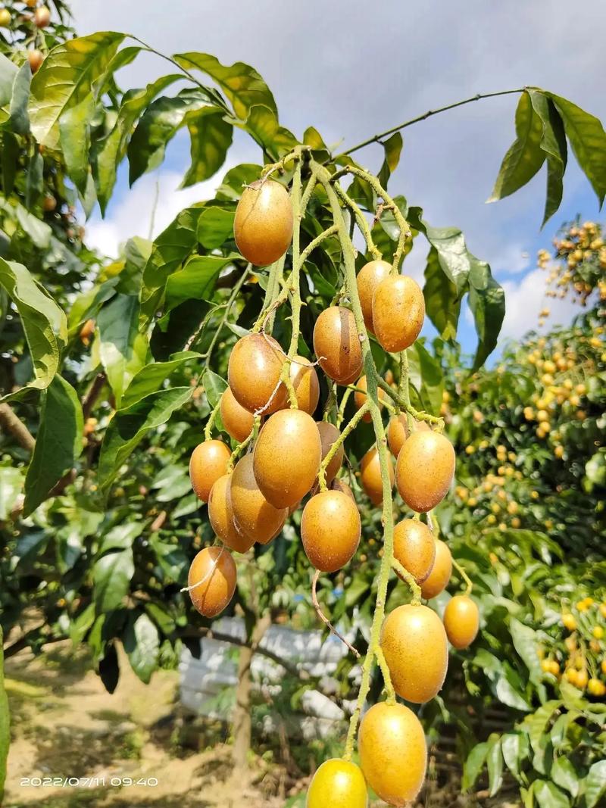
Is the green leaf at [54, 442] less than 17 cm from the camera? Write 1 for yes and 0 for no.
Answer:
0
Work out how far the yellow oval fruit at [415, 652] is from the camera's viewpoint. In centimeters, please. Round it. Reply in plain English.
Answer:
The yellow oval fruit at [415, 652] sits about 26 cm away.
How far away does the surface at [63, 441] sit from the point where this was shot, in centimeters? Round it. Reply in plain English.
Answer:
That's 37 cm.
I'd like the distance from the camera to the surface at [248, 382]. In centimeters, please. Round it. Reply in plain English.
Answer:
Roughly 29 cm from the viewpoint.
I'd like the distance from the camera to the surface at [246, 351]. In centimeters, please. Round it. Reply in plain English.
Answer:
The surface at [246, 351] sits about 29 cm away.
Work out how far the surface at [399, 307] is from the camera's viewpoint. In centimeters, please. Round it. Reply in plain English.
Answer:
Its depth is about 30 cm.
How far off is the green leaf at [54, 442] from the surface at [248, 382], in centimeters? Round it. Reply in plain English.
Answer:
They're about 12 cm apart.
I want to know how far the yellow oval fruit at [415, 652] is from the surface at [399, 307]. In centimeters, please. Round it. Reply in plain English.
Answer:
Looks like 11 cm.
